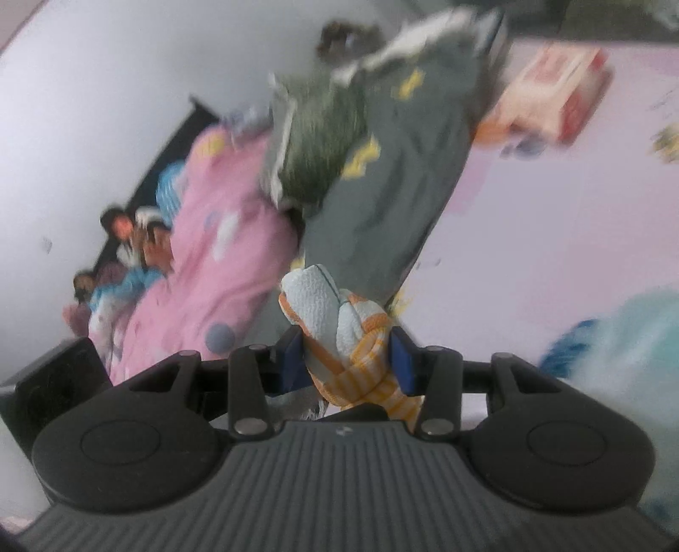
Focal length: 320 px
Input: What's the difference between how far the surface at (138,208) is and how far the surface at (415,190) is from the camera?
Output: roughly 61.6 inches
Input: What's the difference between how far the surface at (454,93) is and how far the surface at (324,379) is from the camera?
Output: roughly 11.8 inches
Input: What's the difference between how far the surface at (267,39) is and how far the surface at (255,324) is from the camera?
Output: roughly 70.8 inches
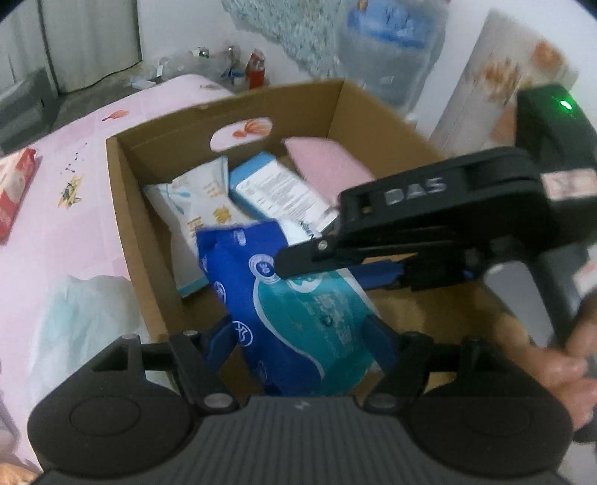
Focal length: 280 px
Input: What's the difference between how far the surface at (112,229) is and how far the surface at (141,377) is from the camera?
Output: roughly 8.4 inches
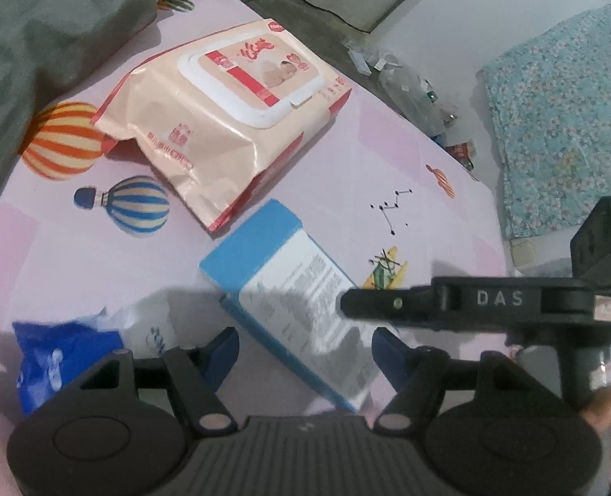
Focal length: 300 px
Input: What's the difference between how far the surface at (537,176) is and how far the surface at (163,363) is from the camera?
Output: roughly 33.9 inches
